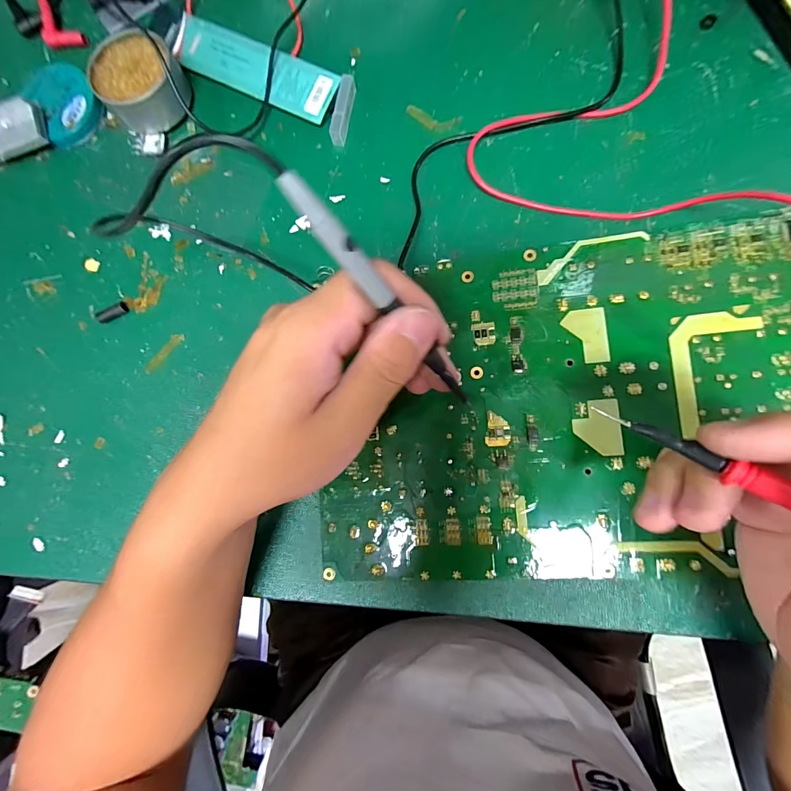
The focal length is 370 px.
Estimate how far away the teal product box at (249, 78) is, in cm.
29.4
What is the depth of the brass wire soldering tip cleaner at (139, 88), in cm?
28.7
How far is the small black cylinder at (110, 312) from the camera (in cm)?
28.9
